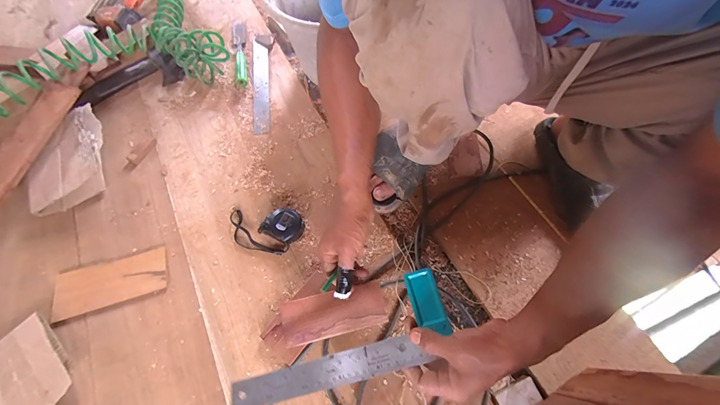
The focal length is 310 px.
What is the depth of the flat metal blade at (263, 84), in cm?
73.8
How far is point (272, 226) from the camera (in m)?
0.53
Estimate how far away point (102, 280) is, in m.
0.53
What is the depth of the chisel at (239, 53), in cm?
76.2
